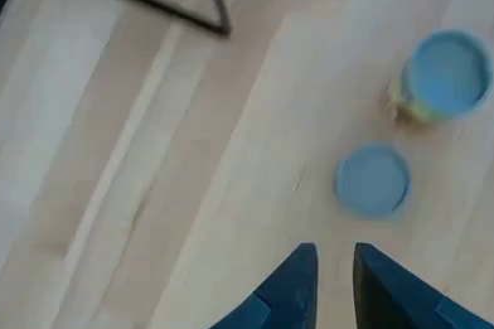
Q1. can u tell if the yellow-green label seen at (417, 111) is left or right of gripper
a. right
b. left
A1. a

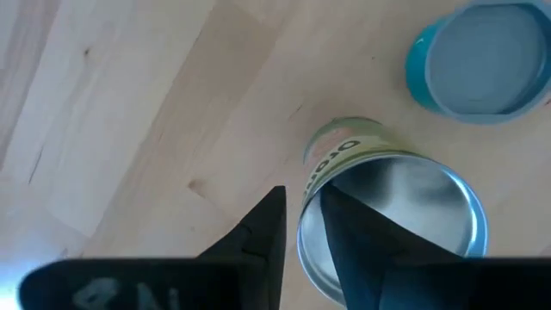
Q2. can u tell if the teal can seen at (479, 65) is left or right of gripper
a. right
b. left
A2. a

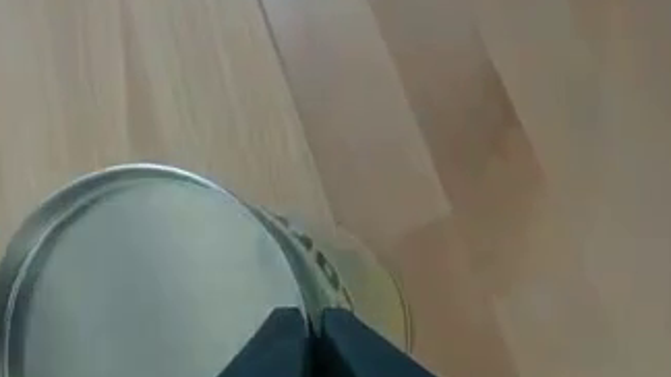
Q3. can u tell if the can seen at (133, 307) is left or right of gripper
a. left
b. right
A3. a

